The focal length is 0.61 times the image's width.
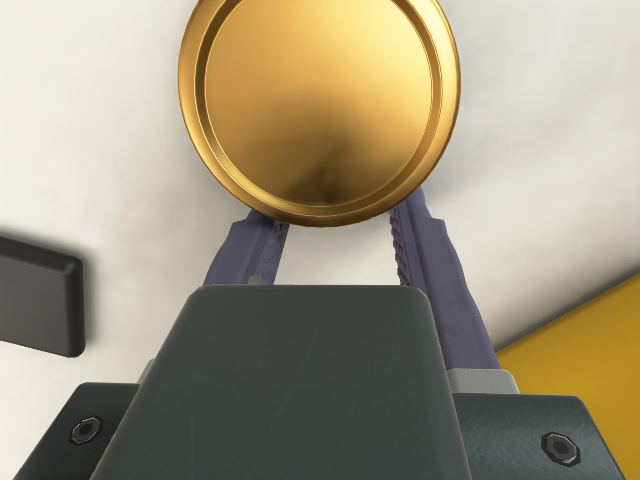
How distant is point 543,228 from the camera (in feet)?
0.55

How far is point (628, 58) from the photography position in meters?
0.13

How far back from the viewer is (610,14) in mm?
127

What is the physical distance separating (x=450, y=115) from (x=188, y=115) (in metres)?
0.07

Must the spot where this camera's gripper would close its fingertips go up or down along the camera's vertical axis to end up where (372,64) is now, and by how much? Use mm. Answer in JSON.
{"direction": "up", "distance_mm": 25}

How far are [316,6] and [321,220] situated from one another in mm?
57

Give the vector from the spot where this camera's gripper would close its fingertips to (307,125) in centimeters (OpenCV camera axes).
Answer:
(-1.2, -1.2, -5.8)

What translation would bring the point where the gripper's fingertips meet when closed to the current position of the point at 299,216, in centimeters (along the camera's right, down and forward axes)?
(-1.5, 1.2, -4.5)

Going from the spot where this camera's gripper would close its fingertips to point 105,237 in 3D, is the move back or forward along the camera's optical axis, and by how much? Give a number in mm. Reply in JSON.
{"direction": "forward", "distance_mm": 21}

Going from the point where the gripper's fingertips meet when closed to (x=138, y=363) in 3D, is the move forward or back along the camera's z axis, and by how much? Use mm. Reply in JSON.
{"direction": "forward", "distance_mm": 68}

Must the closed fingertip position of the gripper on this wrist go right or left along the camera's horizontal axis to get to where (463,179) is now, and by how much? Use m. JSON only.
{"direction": "right", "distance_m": 0.049}

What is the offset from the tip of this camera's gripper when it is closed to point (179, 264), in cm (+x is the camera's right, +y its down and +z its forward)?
(-7.7, 3.1, 2.6)

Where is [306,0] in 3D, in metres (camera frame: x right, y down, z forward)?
(-0.003, -0.056, 0.094)

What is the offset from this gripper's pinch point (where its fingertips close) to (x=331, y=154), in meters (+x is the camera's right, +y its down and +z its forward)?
(-0.005, -0.005, -0.054)

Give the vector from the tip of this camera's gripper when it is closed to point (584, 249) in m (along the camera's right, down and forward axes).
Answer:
(0.106, 0.023, 0.005)

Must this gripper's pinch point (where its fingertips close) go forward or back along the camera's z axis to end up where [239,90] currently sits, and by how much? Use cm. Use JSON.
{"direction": "back", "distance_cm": 6.2}

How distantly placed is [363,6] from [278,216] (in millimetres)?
61

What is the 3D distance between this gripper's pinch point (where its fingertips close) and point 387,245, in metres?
0.03

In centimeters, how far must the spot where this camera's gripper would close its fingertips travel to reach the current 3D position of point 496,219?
6.7

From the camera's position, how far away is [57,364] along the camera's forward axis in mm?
242
